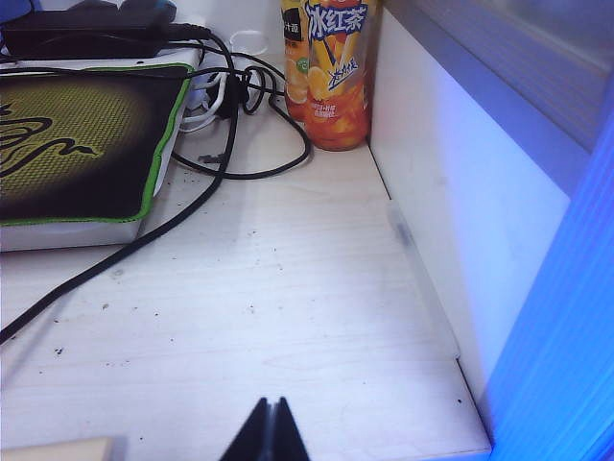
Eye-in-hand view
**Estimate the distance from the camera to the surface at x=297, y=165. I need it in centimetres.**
about 41.9 cm

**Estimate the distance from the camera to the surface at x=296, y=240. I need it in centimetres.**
about 33.2 cm

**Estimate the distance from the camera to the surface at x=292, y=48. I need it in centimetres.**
about 45.0 cm

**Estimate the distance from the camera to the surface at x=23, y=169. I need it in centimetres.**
about 29.1 cm

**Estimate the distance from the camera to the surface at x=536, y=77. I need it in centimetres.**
about 17.1 cm

